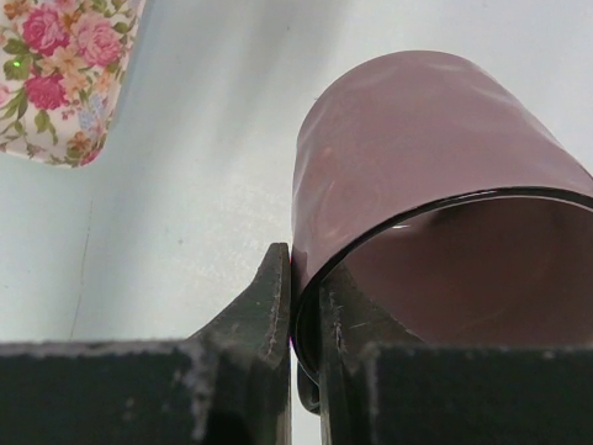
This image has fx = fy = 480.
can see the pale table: yes
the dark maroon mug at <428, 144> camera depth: 0.116 m
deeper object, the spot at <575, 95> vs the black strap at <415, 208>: no black strap visible
